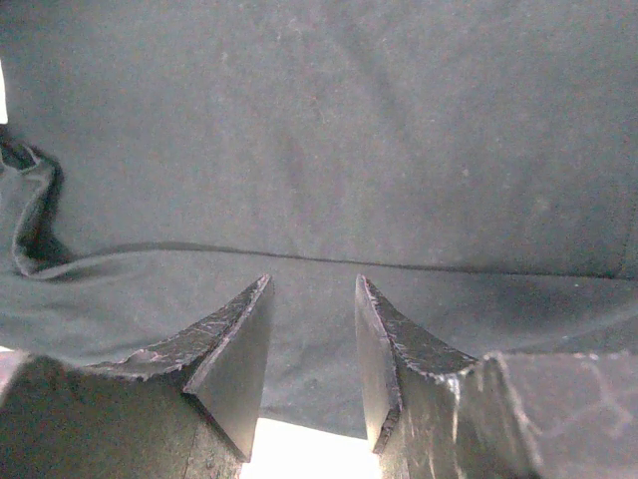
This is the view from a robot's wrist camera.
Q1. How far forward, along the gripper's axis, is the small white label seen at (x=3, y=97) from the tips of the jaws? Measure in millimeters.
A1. 186

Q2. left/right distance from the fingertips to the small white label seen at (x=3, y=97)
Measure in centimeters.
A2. left 24.1

